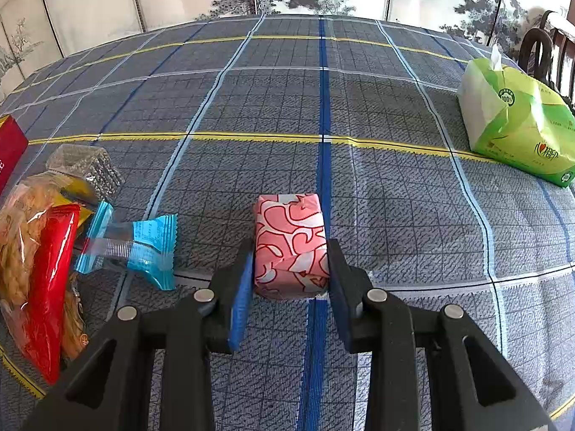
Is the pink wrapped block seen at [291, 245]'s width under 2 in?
yes
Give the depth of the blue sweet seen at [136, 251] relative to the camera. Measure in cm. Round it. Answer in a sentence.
In this image, the depth of the blue sweet seen at [136, 251] is roughly 11 cm.
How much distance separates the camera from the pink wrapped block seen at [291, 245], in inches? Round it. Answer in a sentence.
The pink wrapped block seen at [291, 245] sits 4 in from the camera.
